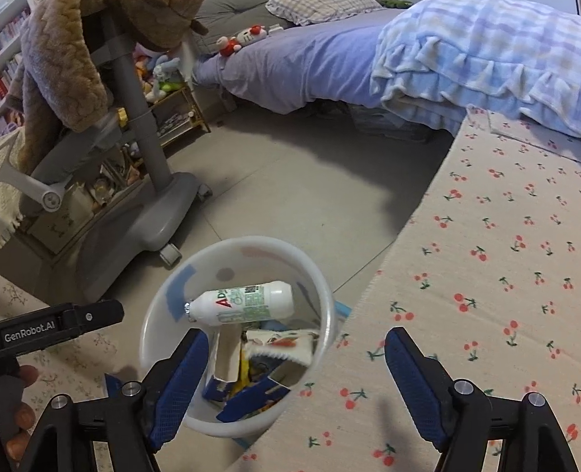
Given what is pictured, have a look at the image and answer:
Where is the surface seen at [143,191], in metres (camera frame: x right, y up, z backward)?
(-0.592, 0.191, -1.009)

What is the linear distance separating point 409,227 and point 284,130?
105.5 centimetres

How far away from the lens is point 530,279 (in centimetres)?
14.7

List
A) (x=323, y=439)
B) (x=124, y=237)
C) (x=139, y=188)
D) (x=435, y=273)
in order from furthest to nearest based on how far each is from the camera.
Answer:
1. (x=139, y=188)
2. (x=124, y=237)
3. (x=435, y=273)
4. (x=323, y=439)

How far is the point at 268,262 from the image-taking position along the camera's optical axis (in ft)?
0.928

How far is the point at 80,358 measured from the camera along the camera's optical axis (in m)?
0.426

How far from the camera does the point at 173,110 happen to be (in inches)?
55.90

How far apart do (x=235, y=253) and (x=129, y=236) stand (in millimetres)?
685

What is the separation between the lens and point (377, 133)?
2.887 feet

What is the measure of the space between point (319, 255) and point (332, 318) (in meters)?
0.444

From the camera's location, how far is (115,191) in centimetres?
134.8

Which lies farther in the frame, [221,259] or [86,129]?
[86,129]

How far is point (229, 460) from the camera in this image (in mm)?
377

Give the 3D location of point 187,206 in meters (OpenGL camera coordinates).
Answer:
(-0.329, 0.099, -0.853)

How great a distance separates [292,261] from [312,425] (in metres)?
0.146

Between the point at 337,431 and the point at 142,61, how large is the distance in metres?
1.751

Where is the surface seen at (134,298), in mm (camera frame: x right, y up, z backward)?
(-487, -183, -754)

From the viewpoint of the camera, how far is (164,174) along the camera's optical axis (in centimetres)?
86.6

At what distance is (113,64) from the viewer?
23.50 inches

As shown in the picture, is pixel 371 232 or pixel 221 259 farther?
pixel 371 232

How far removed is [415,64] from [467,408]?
17.87 inches

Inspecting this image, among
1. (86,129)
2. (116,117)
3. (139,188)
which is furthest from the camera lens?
(139,188)
